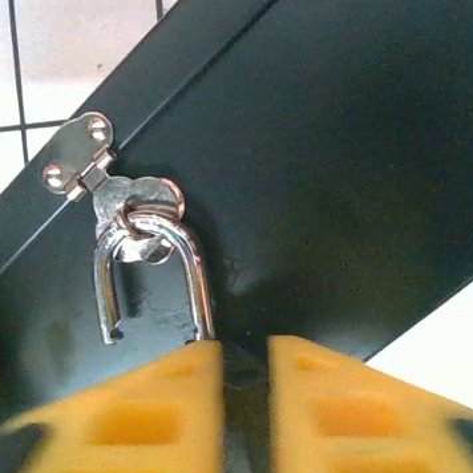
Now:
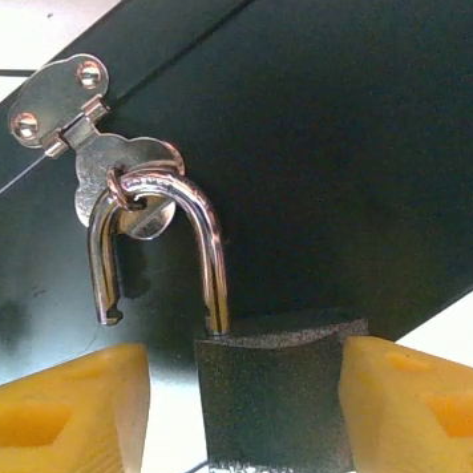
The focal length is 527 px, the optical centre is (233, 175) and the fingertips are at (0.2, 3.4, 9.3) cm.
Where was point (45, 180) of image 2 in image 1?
[72, 219]
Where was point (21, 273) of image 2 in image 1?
[62, 299]
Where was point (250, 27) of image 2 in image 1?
[233, 69]
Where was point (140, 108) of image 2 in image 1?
[142, 151]
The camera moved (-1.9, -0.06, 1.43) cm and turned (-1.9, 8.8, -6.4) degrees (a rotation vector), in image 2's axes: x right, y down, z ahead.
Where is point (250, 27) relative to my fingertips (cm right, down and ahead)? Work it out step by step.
Match in image 1: (233, 69)
Lens distortion: small
Corrected for the turn = (233, 69) rotated by (1.9, -8.8, 6.4) degrees = (164, 46)
Disparity in x = 164 − 250 = -86 px
Pixels from centre = 164 − 233 = -69 px
Depth = (focal length × move right − pixels from centre × move ahead) ÷ disparity = (527 × (-1.9) − (-69) × 1.43) ÷ (-86) = (-1001.3 − (-98.67)) ÷ (-86) = -902.63 ÷ (-86) = 10.5 cm
Right of the camera = (x − centre x) × depth ÷ focal length = (250 − 233) × 10.5 ÷ 527 = 0.3 cm
Down from the camera = (y − centre y) × depth ÷ focal length = (27 − 175) × 10.5 ÷ 527 = -2.9 cm
Offset = (right, down, depth) − fingertips = (0.3, -2.9, 10.5) − (0.2, 3.4, 9.3) = (0.1, -6.3, 1.2) cm
Between the fingers? no
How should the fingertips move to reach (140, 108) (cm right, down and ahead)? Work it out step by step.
Match in image 1: (142, 151)
Lens distortion: small
Corrected for the turn = (142, 151) rotated by (1.9, -8.8, 6.4) degrees = (60, 117)
Disparity in x = 60 − 140 = -80 px
Pixels from centre = 60 − 233 = -173 px
Depth = (focal length × move right − pixels from centre × move ahead) ÷ disparity = (527 × (-1.9) − (-173) × 1.43) ÷ (-80) = (-1001.3 − (-247.39)) ÷ (-80) = -753.91 ÷ (-80) = 9.4 cm
Right of the camera = (x − centre x) × depth ÷ focal length = (140 − 233) × 9.4 ÷ 527 = -1.7 cm
Down from the camera = (y − centre y) × depth ÷ focal length = (108 − 175) × 9.4 ÷ 527 = -1.2 cm
Offset = (right, down, depth) − fingertips = (-1.7, -1.2, 9.4) − (0.2, 3.4, 9.3) = (-1.9, -4.6, 0.1) cm
Between the fingers? no
